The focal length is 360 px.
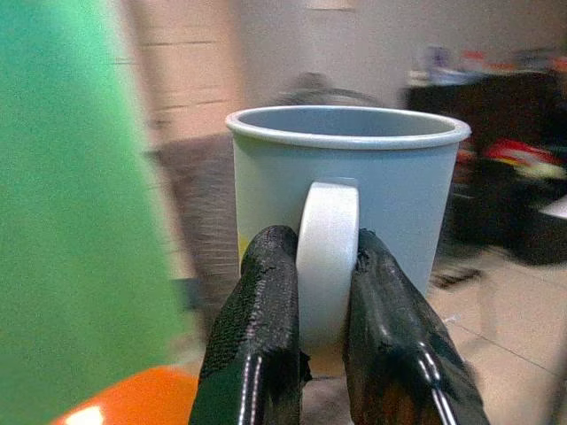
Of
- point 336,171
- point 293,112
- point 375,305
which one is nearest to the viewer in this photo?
point 375,305

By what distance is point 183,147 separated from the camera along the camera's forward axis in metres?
0.79

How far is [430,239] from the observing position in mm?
121

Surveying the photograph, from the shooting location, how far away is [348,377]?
7.1cm

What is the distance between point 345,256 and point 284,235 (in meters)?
0.02

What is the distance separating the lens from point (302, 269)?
75mm

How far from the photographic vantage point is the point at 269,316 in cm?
6.1

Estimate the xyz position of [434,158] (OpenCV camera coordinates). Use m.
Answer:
(0.043, -0.015, 0.103)

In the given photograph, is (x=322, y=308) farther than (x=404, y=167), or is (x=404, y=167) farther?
(x=404, y=167)

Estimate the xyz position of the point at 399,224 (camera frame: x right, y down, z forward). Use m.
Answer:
(0.034, 0.004, 0.108)

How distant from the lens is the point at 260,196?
11.0cm

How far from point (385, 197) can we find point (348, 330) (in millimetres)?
41

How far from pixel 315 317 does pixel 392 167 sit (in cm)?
4.6

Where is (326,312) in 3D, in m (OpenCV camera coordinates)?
(0.009, 0.021, 0.075)

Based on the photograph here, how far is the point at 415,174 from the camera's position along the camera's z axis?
0.10 metres

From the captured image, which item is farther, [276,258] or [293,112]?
[293,112]

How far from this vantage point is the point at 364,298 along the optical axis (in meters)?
0.07

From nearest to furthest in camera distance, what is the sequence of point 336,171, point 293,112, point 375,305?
point 375,305 < point 336,171 < point 293,112

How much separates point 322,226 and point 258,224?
0.04 metres

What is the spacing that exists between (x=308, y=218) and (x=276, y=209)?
0.03 metres

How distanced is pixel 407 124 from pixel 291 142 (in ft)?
0.26

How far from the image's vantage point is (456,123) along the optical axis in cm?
12.4
